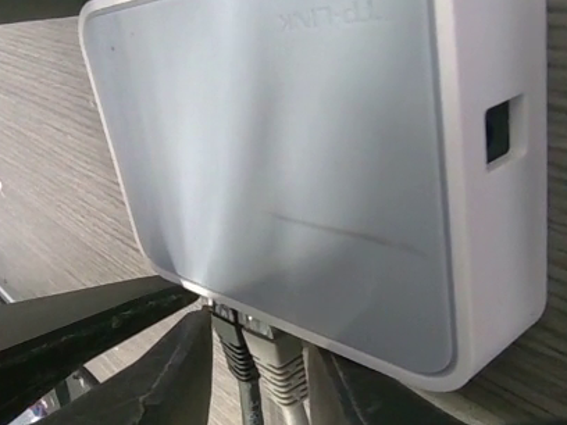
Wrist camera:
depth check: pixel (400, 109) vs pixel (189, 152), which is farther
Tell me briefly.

Probably pixel (189, 152).

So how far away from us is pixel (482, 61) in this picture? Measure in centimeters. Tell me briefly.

Maybe 7.6 centimeters.

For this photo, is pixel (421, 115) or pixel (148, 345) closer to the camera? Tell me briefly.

Pixel (421, 115), by the look of it.

